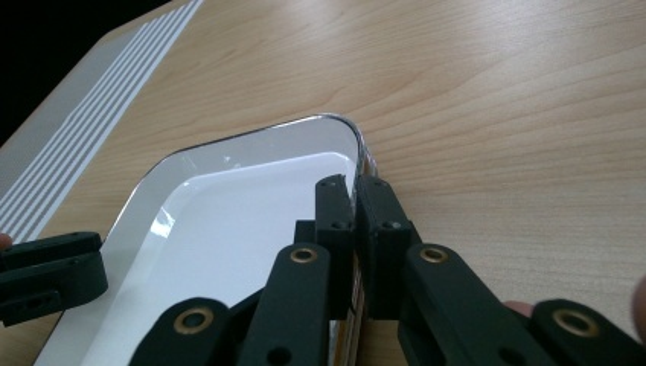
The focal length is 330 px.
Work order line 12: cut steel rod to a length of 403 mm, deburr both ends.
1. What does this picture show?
Black gripper fingers are closed around the edge of a shallow white tray on a table, with another dark gripper part at the left.
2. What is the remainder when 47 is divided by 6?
The remainder is 5.
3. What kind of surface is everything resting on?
A light wood-grain tabletop
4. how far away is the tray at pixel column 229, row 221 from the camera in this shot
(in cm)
17.9
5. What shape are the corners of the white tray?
Rounded
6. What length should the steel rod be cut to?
403 mm
